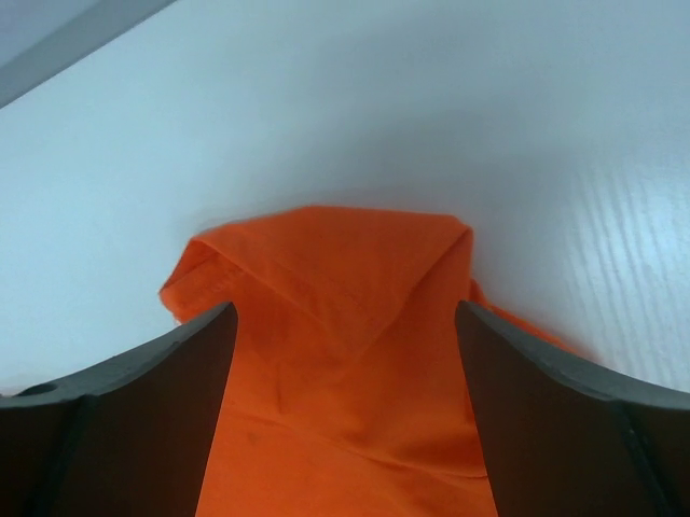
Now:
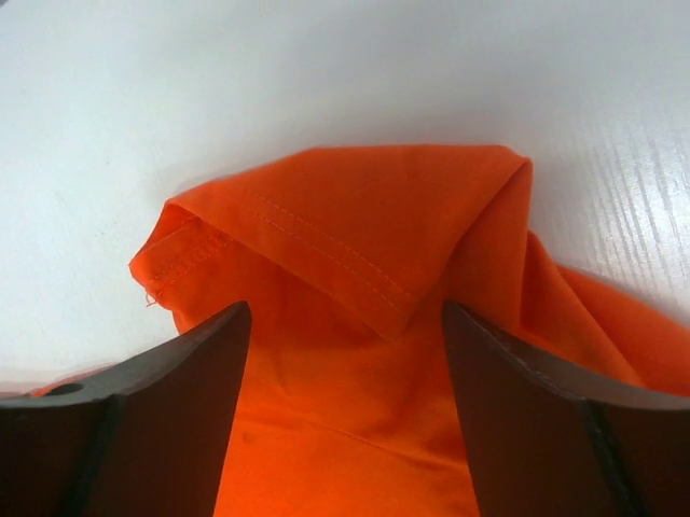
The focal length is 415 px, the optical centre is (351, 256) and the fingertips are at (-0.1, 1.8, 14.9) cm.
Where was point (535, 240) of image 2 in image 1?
[475, 286]
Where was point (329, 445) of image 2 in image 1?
[316, 448]
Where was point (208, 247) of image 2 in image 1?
[224, 280]
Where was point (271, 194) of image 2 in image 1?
[274, 236]
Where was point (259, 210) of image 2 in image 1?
[265, 248]
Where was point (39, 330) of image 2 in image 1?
[69, 340]
